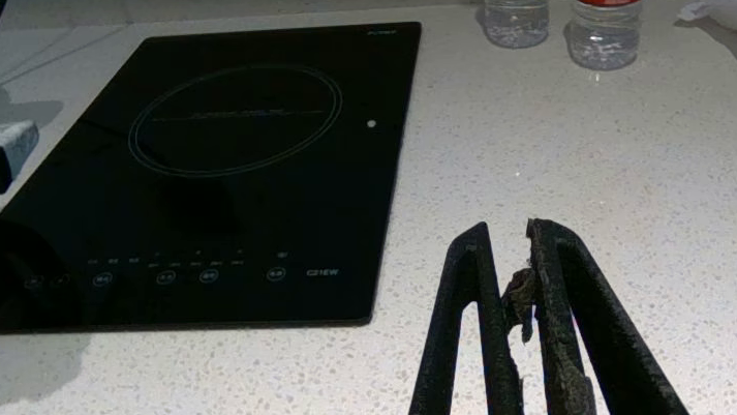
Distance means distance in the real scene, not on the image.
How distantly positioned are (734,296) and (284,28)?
55.6 cm

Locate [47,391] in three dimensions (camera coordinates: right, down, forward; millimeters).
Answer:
(-188, 110, 421)

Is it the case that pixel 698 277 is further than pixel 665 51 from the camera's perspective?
No

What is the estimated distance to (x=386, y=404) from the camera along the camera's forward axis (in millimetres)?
367

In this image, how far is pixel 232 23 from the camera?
80.0 centimetres

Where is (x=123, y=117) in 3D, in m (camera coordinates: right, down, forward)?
(-0.220, -0.080, 0.661)

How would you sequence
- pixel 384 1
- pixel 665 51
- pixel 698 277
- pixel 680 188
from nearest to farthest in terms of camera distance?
pixel 698 277 < pixel 680 188 < pixel 665 51 < pixel 384 1

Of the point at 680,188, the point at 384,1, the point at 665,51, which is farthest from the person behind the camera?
the point at 384,1

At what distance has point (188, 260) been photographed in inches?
19.17

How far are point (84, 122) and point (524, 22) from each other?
1.390 ft

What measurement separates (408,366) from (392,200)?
0.156 metres

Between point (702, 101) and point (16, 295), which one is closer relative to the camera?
point (16, 295)

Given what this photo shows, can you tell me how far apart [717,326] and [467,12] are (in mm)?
483

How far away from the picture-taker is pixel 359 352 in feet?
1.307

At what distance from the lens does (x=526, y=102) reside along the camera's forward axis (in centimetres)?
58.7

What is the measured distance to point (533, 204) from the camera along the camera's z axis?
0.477m

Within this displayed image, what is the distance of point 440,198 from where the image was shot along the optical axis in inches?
19.67

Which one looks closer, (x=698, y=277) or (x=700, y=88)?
(x=698, y=277)

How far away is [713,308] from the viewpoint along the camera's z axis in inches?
14.72

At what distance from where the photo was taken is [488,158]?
53.1 centimetres

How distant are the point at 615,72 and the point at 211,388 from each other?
44.4 centimetres

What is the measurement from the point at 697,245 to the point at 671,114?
163 mm

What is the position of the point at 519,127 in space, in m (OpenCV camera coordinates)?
(0.128, -0.066, 0.556)
